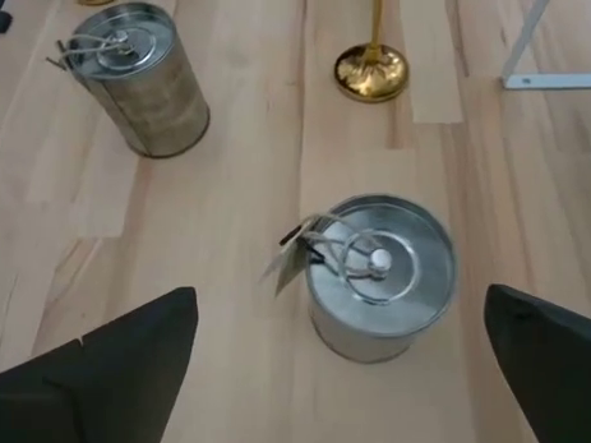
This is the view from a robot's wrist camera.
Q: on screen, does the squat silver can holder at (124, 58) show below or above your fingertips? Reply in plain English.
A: The squat silver can holder at (124, 58) appears above the fingertips in the camera image.
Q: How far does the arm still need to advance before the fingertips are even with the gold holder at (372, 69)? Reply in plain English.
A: 29.6 centimeters more.
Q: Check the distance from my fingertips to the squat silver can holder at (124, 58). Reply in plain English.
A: The fingertips are 25.4 centimeters from the squat silver can holder at (124, 58).
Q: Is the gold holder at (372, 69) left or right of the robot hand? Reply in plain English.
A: Confirmed: right.
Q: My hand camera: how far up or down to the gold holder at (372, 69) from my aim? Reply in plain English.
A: That's 6.2 centimeters up, gripper frame.
